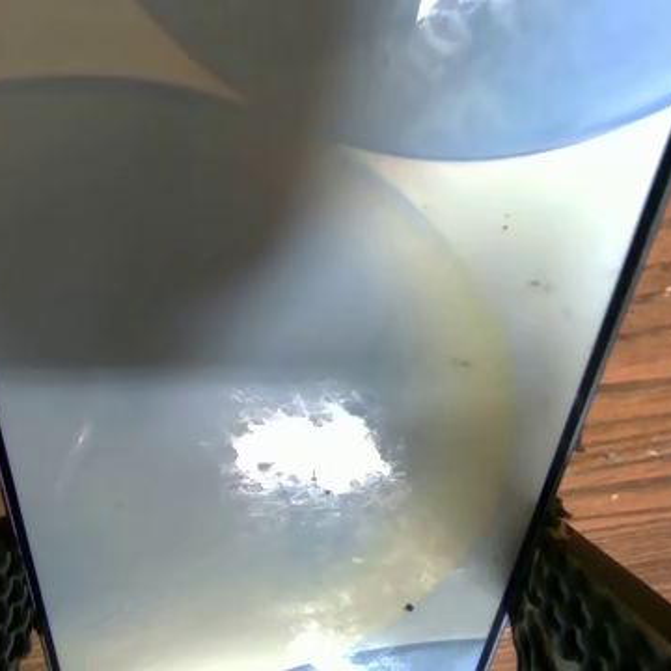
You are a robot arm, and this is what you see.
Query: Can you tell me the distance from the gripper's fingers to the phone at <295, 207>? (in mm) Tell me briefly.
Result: The gap between the jaw tips and the phone at <295, 207> is about 58 mm.
